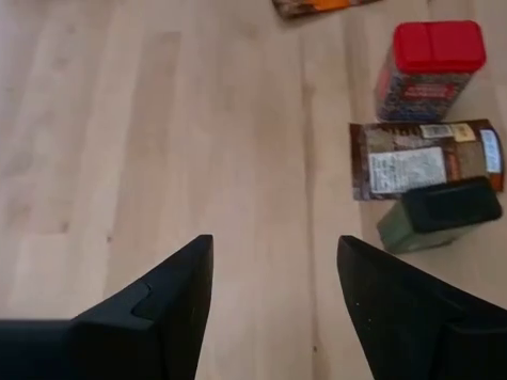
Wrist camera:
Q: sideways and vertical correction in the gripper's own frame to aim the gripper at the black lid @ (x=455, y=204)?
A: Right 12.6 centimetres, then down 2.6 centimetres
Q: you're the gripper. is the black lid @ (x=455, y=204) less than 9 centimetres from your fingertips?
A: No
